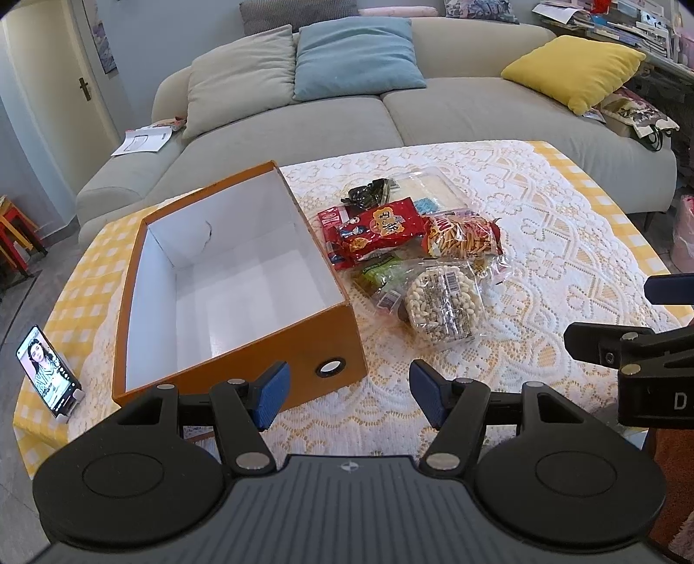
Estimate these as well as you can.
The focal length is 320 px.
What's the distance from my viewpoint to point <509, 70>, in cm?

88.2 cm

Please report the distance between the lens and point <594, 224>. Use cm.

39.7 cm

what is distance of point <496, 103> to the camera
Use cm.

75.0 cm

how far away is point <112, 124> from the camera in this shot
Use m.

2.061 m

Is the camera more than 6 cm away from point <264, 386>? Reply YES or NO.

YES

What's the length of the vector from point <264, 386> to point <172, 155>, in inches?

43.2 in

